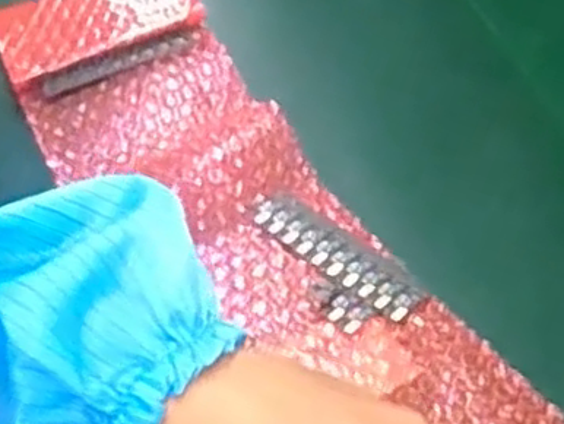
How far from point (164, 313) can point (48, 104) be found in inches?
11.37

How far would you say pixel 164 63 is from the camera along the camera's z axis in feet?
1.776

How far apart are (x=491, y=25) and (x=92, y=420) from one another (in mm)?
481

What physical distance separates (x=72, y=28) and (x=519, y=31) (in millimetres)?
301

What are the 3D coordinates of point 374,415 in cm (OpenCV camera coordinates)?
(2.8, 6.1, 27.3)

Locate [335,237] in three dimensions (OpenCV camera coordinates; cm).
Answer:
(2.6, 1.3, 44.4)

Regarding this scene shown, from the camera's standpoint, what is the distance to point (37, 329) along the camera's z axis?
260 millimetres

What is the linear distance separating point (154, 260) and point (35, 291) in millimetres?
36

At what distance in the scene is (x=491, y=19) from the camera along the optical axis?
2.163 ft

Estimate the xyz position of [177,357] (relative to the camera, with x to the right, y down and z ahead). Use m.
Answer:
(-0.031, 0.043, 0.271)

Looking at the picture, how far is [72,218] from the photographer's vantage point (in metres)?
0.297

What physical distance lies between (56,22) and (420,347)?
314 millimetres

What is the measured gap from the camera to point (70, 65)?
1.768 feet

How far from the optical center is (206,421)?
0.866 ft

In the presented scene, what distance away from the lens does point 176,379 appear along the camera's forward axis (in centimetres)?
26.7

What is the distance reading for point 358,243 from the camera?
44.0 cm

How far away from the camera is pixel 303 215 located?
1.491 feet

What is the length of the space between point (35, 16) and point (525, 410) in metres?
0.384
